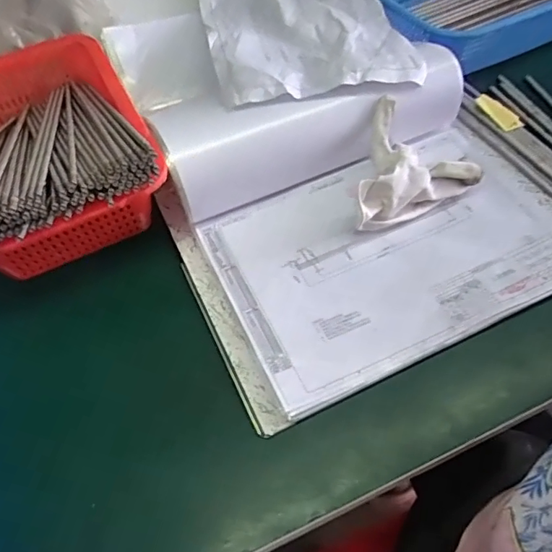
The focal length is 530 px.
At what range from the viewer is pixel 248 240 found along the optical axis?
0.489 m

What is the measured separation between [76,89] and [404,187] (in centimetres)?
37.2

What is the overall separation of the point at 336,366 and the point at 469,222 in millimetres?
193

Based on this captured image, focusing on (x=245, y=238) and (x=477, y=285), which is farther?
(x=245, y=238)

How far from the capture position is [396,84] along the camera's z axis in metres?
0.484

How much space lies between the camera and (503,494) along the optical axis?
432 mm

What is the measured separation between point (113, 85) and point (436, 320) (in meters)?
0.375

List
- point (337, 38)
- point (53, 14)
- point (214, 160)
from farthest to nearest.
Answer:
1. point (53, 14)
2. point (337, 38)
3. point (214, 160)

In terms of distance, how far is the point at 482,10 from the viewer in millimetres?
664

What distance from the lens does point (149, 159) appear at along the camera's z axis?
16.22 inches

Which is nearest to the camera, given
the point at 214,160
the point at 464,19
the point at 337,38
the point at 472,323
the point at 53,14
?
the point at 472,323

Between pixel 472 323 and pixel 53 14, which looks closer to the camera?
pixel 472 323

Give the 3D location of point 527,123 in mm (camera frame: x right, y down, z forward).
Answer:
(260, -157, 543)

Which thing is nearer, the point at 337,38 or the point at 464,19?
the point at 337,38

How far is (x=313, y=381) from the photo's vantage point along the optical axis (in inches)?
15.80

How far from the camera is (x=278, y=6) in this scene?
56.8 cm

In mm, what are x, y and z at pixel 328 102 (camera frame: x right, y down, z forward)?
(49, -162, 492)

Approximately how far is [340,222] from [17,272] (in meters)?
0.295

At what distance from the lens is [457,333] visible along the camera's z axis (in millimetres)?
419

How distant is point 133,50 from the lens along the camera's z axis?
57.9cm

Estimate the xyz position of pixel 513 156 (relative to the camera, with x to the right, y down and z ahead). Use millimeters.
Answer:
(236, -119, 524)

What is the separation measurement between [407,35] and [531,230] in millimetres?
247
